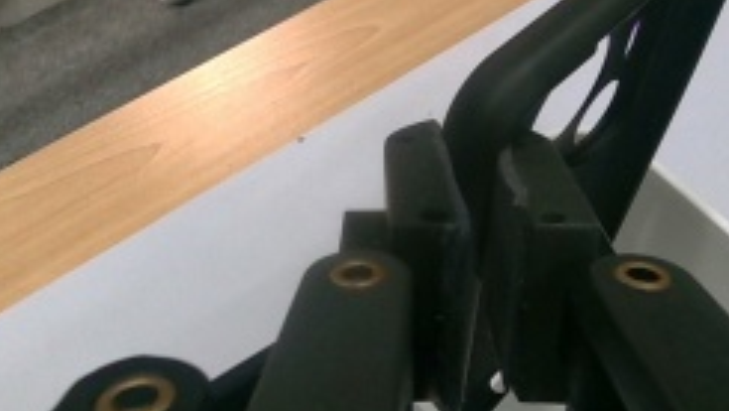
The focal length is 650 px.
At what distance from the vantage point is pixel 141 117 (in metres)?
0.369

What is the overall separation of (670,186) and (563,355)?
0.358 ft

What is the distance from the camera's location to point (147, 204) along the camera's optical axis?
33.5 centimetres

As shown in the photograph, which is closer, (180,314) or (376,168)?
(180,314)

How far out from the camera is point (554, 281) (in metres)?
0.085

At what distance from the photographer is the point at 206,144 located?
0.353 metres

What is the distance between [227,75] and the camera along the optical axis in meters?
0.380

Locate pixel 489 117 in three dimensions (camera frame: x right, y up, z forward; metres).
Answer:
(0.021, 0.014, 0.105)

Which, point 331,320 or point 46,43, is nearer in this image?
point 331,320

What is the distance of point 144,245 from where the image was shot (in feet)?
0.965

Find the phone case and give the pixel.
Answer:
(620, 69)

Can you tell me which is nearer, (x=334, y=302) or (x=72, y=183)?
(x=334, y=302)

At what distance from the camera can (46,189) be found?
1.136 ft

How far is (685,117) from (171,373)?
11.98 inches

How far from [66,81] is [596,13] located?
1398 mm

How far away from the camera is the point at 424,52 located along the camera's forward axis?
37.8 centimetres

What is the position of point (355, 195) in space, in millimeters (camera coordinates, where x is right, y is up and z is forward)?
(-3, 5, 298)

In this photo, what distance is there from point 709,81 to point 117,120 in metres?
0.316
